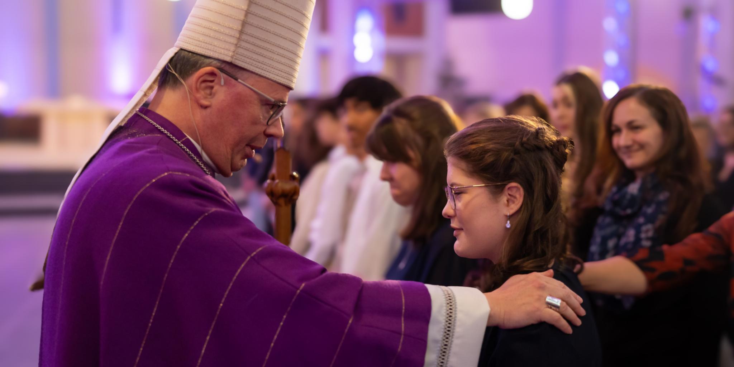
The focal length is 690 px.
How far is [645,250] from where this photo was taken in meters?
2.23

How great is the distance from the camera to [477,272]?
82.8 inches

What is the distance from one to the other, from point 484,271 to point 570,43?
1505cm

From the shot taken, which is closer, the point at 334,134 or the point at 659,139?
the point at 659,139

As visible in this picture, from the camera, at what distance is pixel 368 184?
3.44 meters

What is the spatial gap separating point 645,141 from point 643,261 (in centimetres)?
52

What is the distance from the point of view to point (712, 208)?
95.8 inches

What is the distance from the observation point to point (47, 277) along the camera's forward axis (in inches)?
64.2

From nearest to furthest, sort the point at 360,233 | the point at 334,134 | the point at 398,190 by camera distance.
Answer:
1. the point at 398,190
2. the point at 360,233
3. the point at 334,134

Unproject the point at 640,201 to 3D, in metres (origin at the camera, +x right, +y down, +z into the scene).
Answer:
(0.99, 0.06, 2.47)

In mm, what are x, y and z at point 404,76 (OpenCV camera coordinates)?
(924, -2624, 16781)

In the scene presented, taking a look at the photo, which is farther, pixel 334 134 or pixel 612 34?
pixel 612 34

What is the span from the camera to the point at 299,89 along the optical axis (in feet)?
44.3

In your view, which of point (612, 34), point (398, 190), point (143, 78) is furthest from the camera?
point (143, 78)

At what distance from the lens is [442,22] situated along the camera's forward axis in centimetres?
1614

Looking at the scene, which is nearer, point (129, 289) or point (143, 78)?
point (129, 289)

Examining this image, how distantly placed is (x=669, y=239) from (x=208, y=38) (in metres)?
1.66

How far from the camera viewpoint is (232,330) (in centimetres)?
146

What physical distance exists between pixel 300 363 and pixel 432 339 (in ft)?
0.96

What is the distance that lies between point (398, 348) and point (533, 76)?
15831 millimetres

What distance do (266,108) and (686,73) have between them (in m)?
13.5

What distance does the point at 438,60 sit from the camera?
638 inches

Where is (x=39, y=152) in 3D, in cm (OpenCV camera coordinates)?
(-595, -56, 1247)
